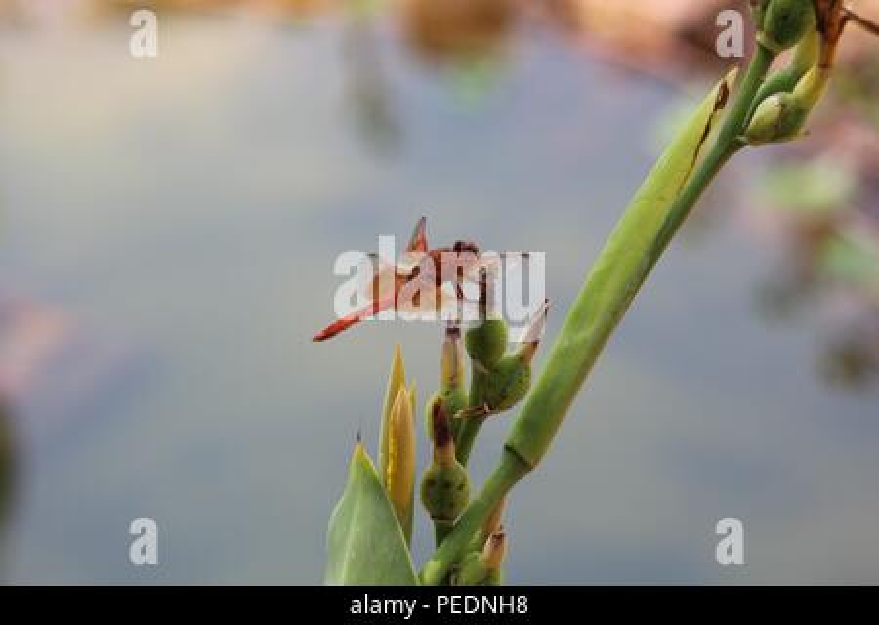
> Could you tell me the width of the green plant stem at (590, 334) in cm?
1.0cm
> To grasp the round seed pod at (446, 491), what opening width is needed in cm?
1.1cm
> how wide the green flower bud at (401, 459) is in cm?
0.7cm
